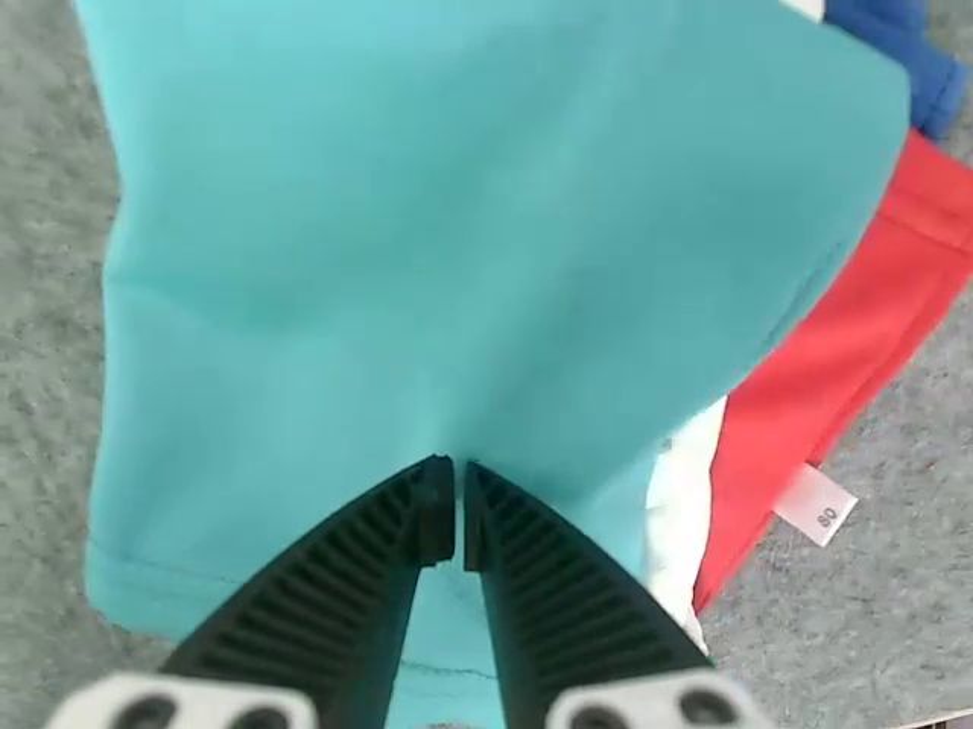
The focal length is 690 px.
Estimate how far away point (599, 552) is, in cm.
10.3
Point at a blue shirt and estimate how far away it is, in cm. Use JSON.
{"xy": [897, 46], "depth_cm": 17.1}
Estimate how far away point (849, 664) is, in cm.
25.5
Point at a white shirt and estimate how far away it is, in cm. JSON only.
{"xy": [675, 501], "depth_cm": 16.9}
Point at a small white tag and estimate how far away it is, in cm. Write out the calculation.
Pixel: (823, 506)
Endpoints: (789, 487), (841, 524)
Span in pixels = sqrt((841 - 789)**2 + (524 - 487)**2) = 64 px
Real span ~ 1.7 cm
Distance from the camera = focal length * real span / span in pixels = 690 * 1.7 / 64 = 18.3 cm
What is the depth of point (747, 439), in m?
0.178
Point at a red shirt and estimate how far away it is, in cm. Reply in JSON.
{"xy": [830, 351], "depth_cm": 17.5}
